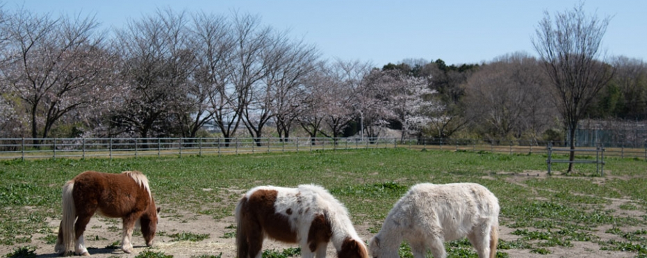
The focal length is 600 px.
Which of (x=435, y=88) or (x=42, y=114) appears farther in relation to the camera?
(x=435, y=88)

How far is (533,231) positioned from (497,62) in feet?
218

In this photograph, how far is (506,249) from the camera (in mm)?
8903

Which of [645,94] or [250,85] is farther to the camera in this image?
[645,94]

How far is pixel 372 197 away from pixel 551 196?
515 cm

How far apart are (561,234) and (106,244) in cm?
740

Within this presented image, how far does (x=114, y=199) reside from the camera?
8.20m

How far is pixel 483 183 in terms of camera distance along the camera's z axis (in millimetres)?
19176

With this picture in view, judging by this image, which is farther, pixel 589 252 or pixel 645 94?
pixel 645 94

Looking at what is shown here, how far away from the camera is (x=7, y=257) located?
7692 millimetres

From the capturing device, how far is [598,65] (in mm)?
29449

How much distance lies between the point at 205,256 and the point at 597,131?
1873 inches

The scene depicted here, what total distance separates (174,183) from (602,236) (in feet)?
37.6

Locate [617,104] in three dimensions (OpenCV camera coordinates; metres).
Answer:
(31.76, -2.64, 65.32)

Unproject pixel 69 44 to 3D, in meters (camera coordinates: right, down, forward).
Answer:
(-14.49, -4.80, 33.51)

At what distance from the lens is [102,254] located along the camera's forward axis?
8082mm

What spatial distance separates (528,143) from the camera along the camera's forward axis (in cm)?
4693

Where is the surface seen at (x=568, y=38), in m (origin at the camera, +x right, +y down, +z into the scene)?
(10.77, -3.98, 26.49)

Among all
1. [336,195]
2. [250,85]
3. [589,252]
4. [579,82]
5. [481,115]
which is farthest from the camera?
[481,115]

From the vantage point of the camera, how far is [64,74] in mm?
32509

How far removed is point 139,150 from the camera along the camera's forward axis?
30918mm

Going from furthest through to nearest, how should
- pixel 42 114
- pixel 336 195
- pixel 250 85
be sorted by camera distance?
pixel 250 85 → pixel 42 114 → pixel 336 195

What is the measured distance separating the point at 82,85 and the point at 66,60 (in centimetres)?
163
